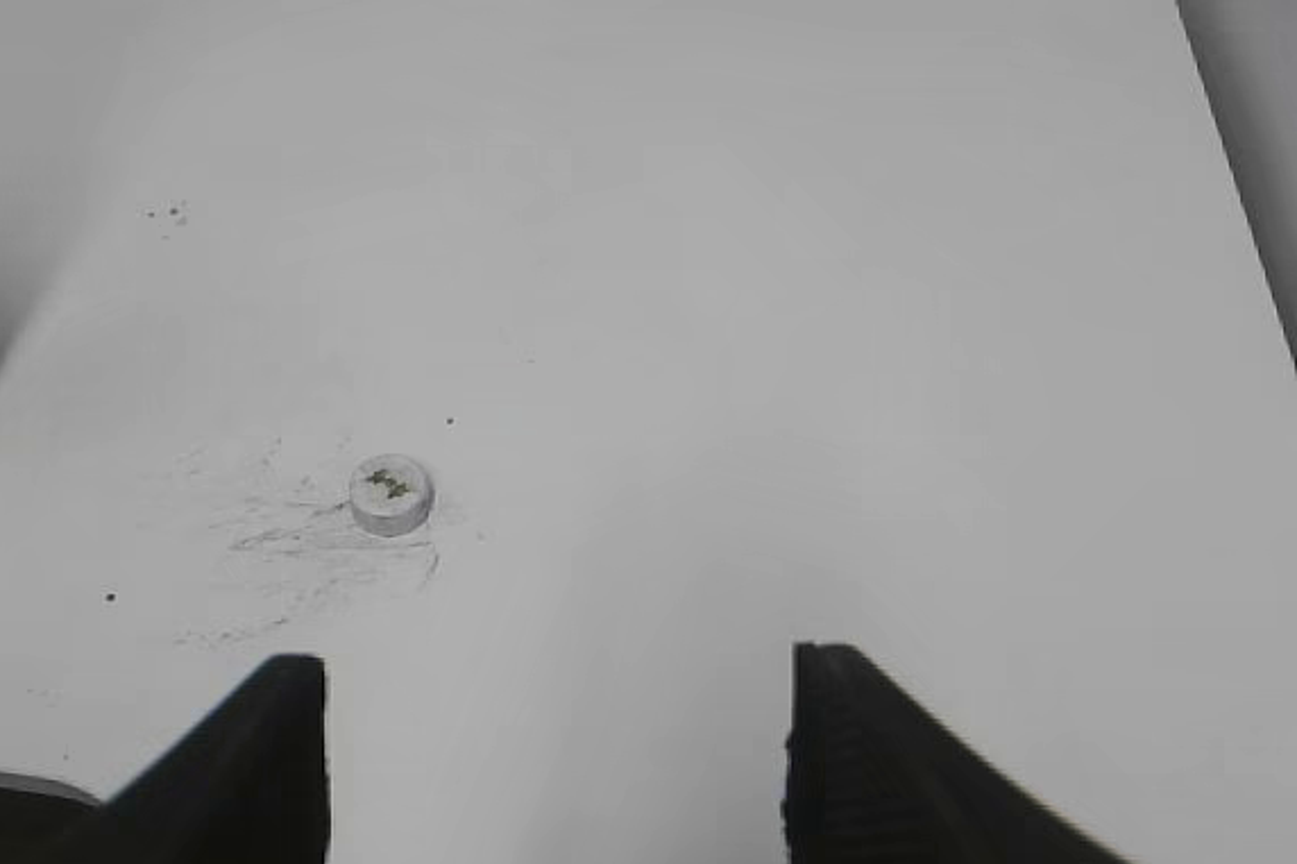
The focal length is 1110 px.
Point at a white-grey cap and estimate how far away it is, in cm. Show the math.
Pixel: (393, 493)
Opposite edges: (391, 454), (391, 536)
Size in the image = 536 - 454 = 82 px
Physical size ≈ 3.2 cm
Distance from the camera = focal length × physical size / size in the image = 1110 × 3.2 / 82 = 43.3 cm
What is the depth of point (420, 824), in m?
0.35
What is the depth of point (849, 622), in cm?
39.4
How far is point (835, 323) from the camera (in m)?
0.48
